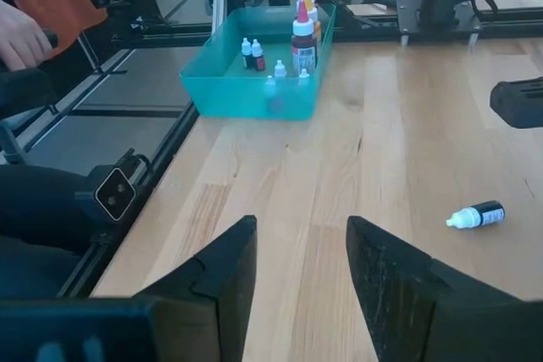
Question: Determine if the small white-capped bottle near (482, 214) sits right or left of the white cap near (279, 66) in the picture.
Answer: right

Question: Camera-relative depth: does the small white-capped bottle move closer or farther to get to the translucent green tray near (229, 91)?
Answer: farther

Question: Would a person carrying the small white-capped bottle over to the translucent green tray near (229, 91) have to move it toward the right or the left side of the photo?
Answer: left

